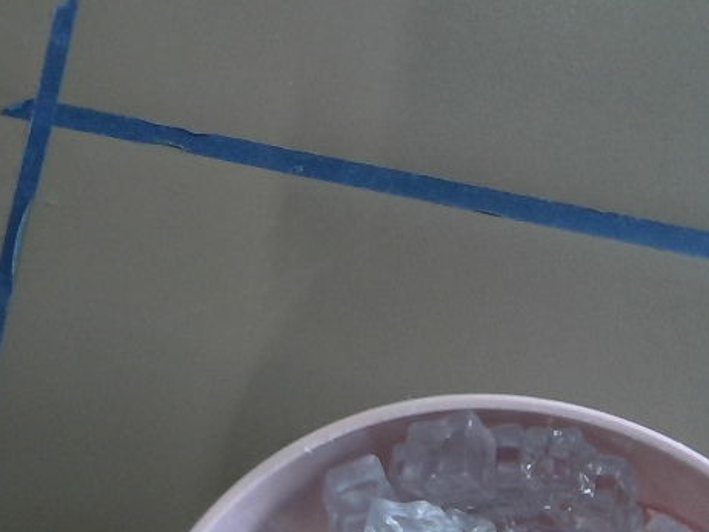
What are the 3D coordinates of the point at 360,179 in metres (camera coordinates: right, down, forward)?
(0.003, -0.035, 0.285)

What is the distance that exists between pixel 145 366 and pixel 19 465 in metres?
0.071

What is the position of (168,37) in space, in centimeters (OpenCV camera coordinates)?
(-7.8, -9.5, 30.0)

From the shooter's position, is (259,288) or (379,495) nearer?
(379,495)

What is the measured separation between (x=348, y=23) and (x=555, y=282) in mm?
132

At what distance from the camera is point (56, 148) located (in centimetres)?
30.7

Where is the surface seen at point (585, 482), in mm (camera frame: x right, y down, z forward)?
(74, 69, 225)

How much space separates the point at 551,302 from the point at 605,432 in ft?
0.321

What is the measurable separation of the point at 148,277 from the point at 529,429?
0.169 m

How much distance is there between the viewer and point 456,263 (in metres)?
0.278

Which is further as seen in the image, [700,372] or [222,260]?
[222,260]

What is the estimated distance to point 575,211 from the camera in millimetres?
271

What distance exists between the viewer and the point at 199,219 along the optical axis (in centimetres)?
29.6

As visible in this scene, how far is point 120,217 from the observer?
0.990 ft

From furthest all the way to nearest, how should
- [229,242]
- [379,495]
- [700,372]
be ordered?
[229,242], [700,372], [379,495]

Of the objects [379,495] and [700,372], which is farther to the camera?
[700,372]

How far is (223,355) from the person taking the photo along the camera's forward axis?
29.3cm

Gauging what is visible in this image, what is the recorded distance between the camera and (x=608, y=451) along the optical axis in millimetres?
224

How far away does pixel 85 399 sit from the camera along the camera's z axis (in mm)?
303

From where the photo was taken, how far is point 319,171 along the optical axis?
0.288 meters

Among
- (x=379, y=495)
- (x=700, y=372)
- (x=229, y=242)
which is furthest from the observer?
(x=229, y=242)

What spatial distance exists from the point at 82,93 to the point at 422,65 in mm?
144

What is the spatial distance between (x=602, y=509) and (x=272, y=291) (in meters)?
0.146
